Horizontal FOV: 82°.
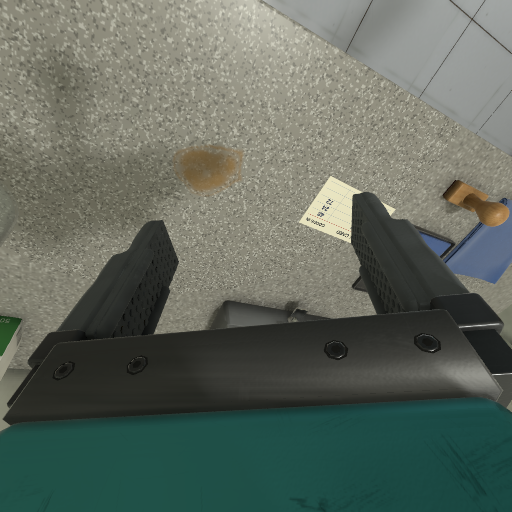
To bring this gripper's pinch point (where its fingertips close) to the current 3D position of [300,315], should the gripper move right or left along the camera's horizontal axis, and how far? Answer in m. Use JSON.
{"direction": "right", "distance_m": 0.075}

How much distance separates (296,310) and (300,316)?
0.064ft

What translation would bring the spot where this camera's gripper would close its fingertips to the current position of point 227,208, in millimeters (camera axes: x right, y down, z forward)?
(-39, -49, 228)

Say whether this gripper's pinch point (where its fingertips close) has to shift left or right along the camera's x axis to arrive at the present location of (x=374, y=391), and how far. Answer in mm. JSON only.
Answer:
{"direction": "right", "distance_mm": 20}

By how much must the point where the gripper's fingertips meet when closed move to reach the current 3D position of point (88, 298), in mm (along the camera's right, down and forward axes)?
(-61, 28, -50)

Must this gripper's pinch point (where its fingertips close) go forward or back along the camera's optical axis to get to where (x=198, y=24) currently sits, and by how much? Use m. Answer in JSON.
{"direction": "forward", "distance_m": 0.107}

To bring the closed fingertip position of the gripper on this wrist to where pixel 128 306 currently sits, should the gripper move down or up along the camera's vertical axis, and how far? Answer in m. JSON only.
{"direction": "down", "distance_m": 0.032}

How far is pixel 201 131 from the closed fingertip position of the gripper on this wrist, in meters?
0.21

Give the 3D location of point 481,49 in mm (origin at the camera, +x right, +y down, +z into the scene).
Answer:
(901, -825, 1163)

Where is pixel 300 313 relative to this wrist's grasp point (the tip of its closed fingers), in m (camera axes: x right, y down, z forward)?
(0.075, 0.111, 0.344)

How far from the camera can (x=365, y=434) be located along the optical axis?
0.05 m

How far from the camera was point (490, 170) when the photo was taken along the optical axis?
16.40 inches

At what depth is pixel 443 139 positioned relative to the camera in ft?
1.22

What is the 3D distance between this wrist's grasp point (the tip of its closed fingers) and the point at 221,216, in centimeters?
24.2

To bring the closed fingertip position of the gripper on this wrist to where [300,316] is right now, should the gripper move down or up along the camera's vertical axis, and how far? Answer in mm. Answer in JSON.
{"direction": "down", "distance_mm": 118}

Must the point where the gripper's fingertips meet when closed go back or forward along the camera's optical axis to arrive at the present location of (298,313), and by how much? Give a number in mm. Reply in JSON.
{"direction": "forward", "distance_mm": 343}

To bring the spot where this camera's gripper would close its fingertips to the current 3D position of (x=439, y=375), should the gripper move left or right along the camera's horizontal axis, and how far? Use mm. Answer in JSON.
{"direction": "right", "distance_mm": 32}

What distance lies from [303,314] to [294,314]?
0.02 meters

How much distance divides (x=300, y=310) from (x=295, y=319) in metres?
0.02

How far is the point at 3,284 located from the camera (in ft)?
1.29
